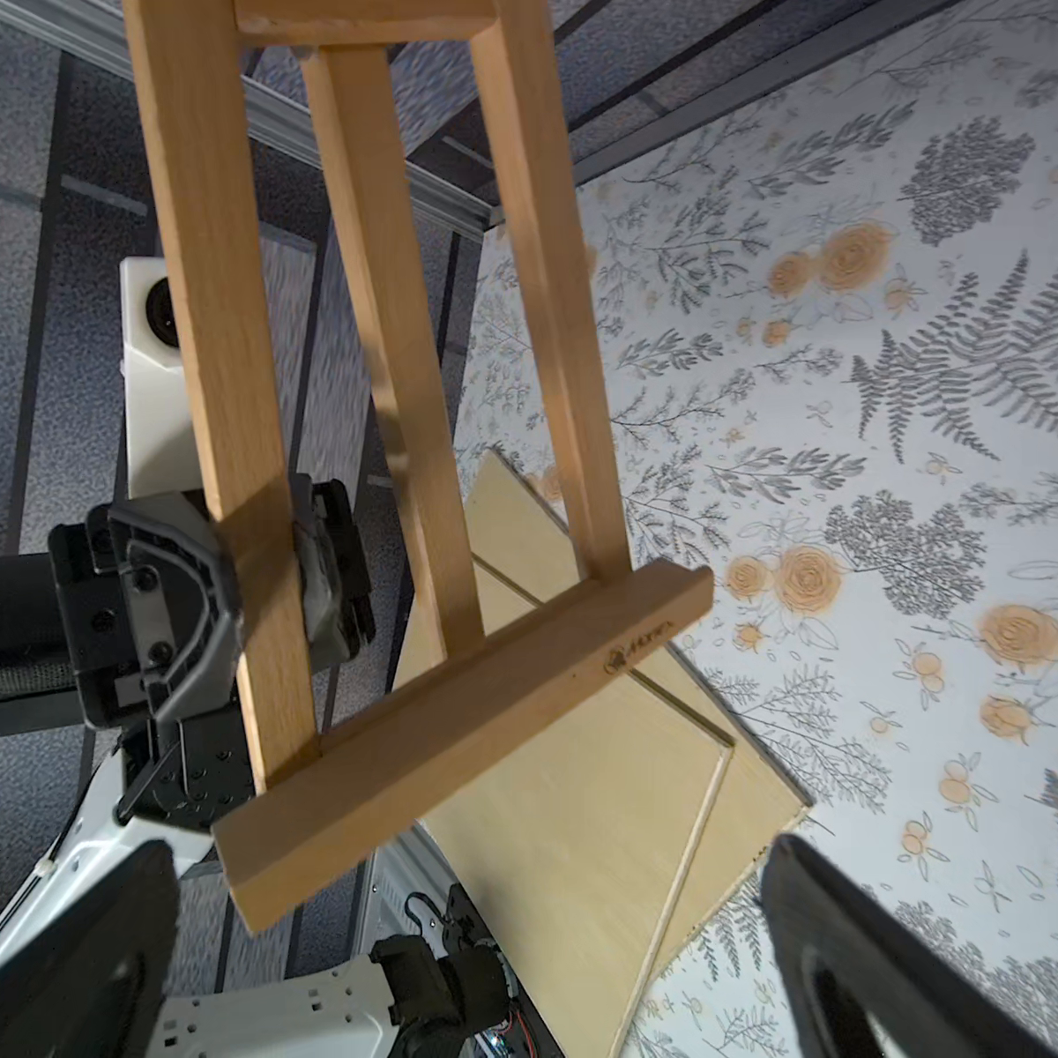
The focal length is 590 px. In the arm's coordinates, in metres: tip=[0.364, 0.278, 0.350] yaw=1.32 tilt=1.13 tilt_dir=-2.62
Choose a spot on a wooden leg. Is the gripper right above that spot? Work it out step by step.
Wooden leg: pixel (182, 34)
Spot straight below the gripper: (1057, 756)
Error right in the image ≈ -0.024 m
Error up in the image ≈ 0.145 m
Image right, in the arm's axes = (cos(yaw), sin(yaw)) = (cos(1.32), sin(1.32)) = (0.248, 0.969)
Image up, in the arm's axes = (-sin(yaw), cos(yaw)) = (-0.969, 0.248)
Move = error right × image right + error up × image up = -0.024 × (0.248, 0.969) + 0.145 × (-0.969, 0.248) = (-0.146, 0.013) m
Target = tip + move = (0.364, 0.278) + (-0.146, 0.013) = (0.218, 0.291) m
Length of the move = √((-0.146)² + 0.013²) = 0.147 m
Lined up (within 0.02 m)? 0.147 ≥ 0.02, so no
